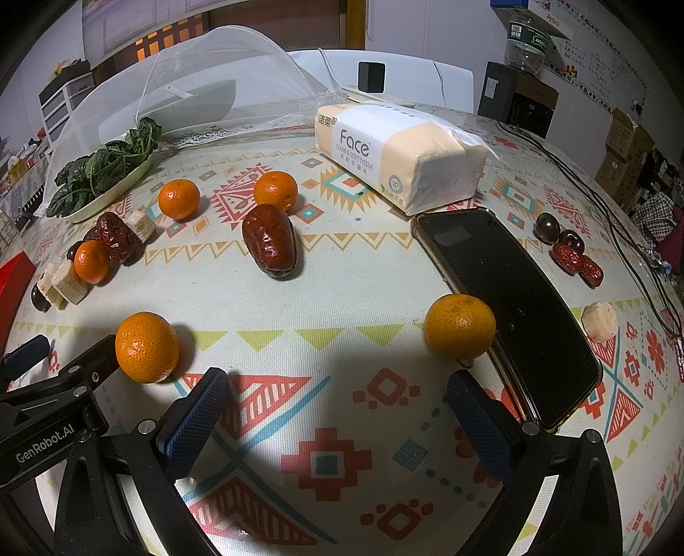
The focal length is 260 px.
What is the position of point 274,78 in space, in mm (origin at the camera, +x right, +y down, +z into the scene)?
(-83, -284, 248)

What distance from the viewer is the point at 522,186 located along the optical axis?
0.240 meters

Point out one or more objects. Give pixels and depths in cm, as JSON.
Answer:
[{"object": "date", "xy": [269, 246], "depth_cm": 13.6}, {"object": "black phone", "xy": [513, 300], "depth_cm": 12.7}, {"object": "tissue pack", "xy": [398, 150], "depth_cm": 15.1}]

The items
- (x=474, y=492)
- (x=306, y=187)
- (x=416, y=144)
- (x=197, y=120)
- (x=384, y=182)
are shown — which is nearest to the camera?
(x=474, y=492)

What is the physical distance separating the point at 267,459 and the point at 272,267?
0.095m

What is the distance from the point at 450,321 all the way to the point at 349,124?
0.174m

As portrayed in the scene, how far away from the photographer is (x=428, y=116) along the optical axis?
172 millimetres

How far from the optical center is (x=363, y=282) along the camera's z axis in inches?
5.88

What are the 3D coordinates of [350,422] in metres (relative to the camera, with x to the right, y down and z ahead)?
(0.006, 0.055, 0.104)

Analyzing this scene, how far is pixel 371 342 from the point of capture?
4.99 inches

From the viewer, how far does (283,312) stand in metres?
0.137

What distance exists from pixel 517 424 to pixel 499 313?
0.073 metres

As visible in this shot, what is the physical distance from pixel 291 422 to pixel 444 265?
0.386ft

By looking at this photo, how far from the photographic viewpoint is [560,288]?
148 millimetres

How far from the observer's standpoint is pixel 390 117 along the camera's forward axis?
0.550 ft

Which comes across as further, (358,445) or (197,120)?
(197,120)

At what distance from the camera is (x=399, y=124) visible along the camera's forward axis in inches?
6.26

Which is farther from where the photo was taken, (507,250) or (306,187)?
(306,187)
